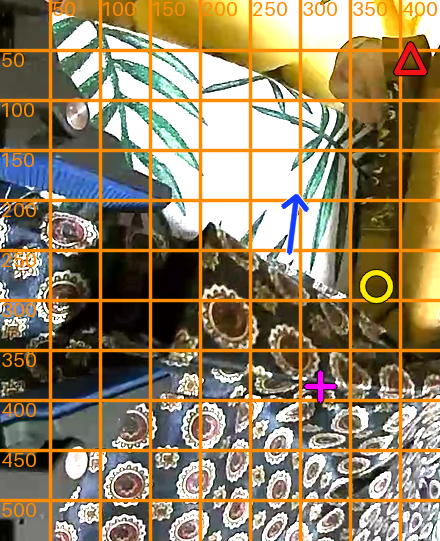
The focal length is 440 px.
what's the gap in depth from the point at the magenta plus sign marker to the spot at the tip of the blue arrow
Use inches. 1.7 inches
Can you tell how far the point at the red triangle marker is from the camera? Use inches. 7.1 inches
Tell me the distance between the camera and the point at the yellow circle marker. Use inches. 7.1 inches
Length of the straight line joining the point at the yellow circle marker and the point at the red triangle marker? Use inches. 4.5 inches
